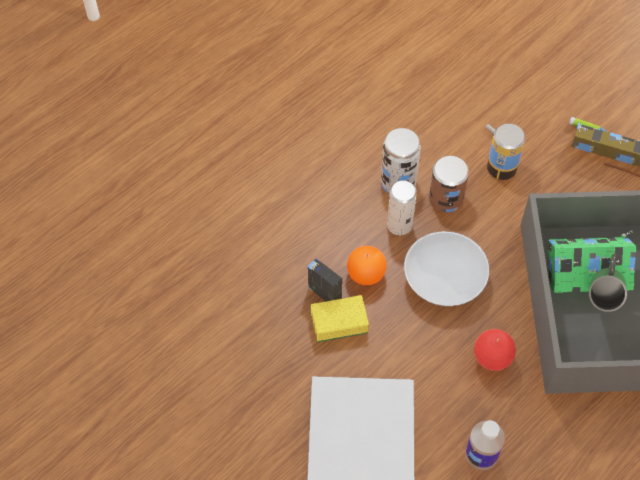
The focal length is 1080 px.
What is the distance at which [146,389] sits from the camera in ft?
6.850

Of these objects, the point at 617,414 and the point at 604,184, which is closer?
the point at 617,414

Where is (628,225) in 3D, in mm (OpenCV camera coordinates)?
(646, -30, 2266)

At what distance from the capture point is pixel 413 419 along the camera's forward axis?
202.9 cm

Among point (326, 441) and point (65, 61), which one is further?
point (65, 61)

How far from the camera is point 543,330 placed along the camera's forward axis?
2.075 meters

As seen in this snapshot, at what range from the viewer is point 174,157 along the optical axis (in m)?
2.366

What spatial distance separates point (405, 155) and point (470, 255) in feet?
0.803

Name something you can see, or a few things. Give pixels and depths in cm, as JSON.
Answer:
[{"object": "can", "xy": [401, 207], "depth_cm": 216.3}, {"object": "sponge", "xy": [339, 318], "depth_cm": 211.9}]

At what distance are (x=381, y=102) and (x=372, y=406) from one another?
0.740 m

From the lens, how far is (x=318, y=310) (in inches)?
83.79

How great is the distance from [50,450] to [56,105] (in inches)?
32.14

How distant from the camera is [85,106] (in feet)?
8.003

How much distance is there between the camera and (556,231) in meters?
2.260

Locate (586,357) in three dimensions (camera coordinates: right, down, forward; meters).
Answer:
(0.520, 0.229, 2.113)

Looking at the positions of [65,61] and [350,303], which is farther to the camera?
[65,61]

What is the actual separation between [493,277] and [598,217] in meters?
0.254

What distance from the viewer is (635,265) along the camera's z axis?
221.7cm
